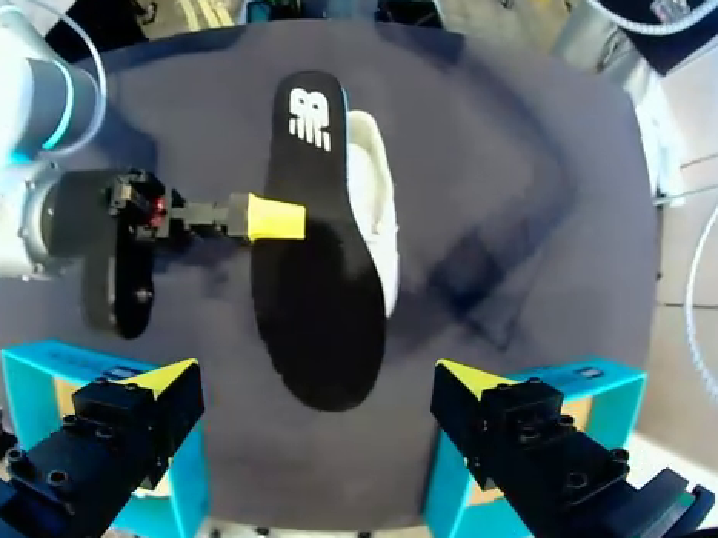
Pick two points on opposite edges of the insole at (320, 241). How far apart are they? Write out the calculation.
True size ≈ 7.3 cm
Opposite edges: (252, 254), (361, 234)
Size in the image = sqrt((361 - 252)^2 + (254 - 234)^2) = 111 px
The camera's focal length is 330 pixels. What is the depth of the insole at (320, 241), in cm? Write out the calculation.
Depth = focal length * true size / size in the image = 330 * 7.3 / 111 = 21.7 cm
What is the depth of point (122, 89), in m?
0.522
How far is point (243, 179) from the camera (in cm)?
49.6
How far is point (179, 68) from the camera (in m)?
0.519
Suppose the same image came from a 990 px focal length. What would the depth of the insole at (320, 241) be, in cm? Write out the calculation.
Depth = focal length * true size / size in the image = 990 * 7.3 / 111 = 65.1 cm
